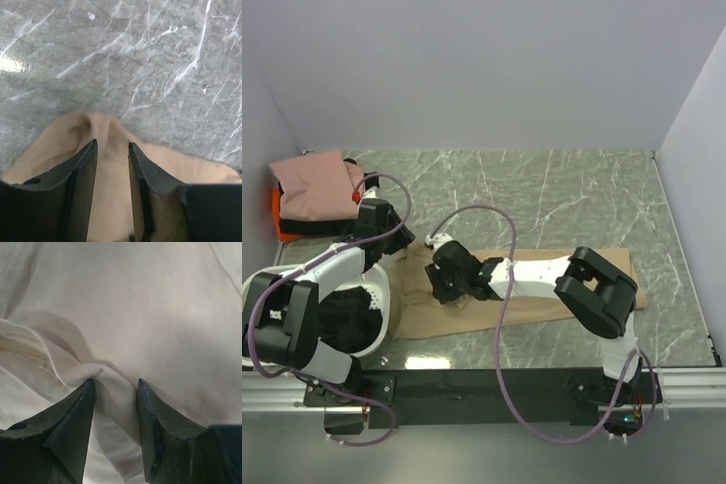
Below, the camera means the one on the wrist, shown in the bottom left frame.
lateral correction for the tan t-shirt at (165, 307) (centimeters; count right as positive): 4
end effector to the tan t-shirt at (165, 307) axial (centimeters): 6
